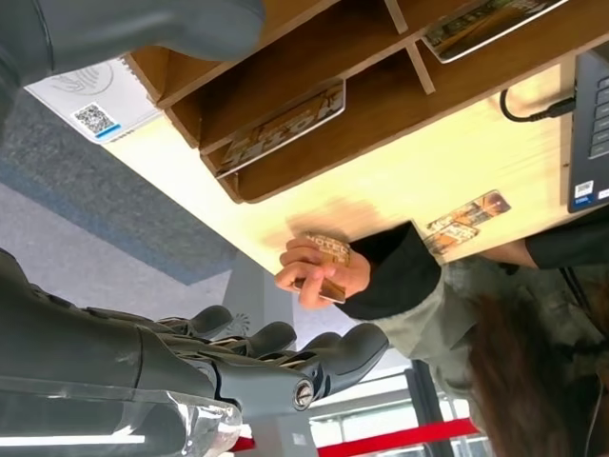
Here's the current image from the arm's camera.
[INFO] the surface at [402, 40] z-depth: 18 centimetres
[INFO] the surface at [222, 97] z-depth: 23 centimetres
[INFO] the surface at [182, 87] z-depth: 20 centimetres
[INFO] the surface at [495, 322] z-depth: 72 centimetres
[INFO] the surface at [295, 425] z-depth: 120 centimetres
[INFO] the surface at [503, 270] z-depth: 79 centimetres
